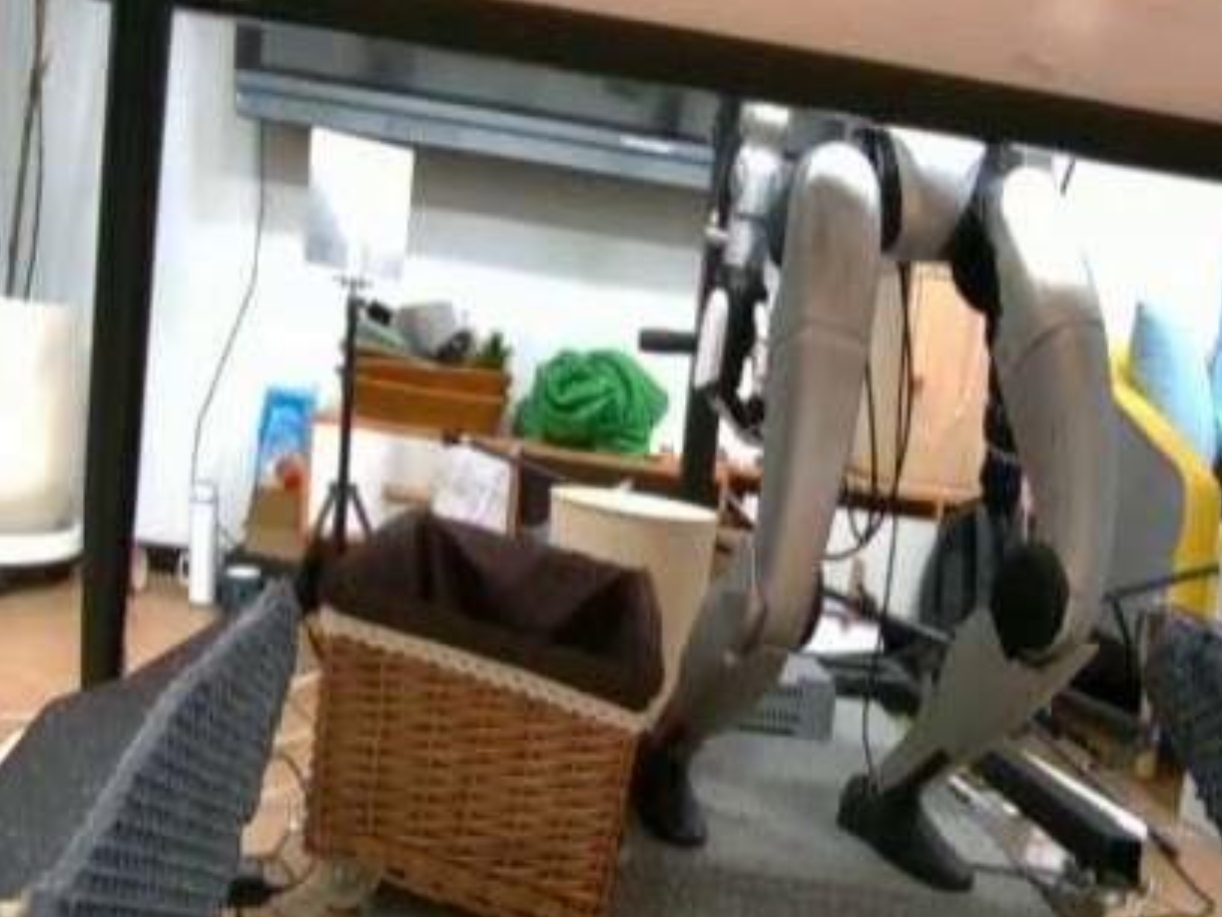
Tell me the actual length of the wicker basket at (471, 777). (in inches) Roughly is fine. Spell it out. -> twelve inches
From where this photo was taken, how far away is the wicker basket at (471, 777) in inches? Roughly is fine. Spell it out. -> thirty-five inches
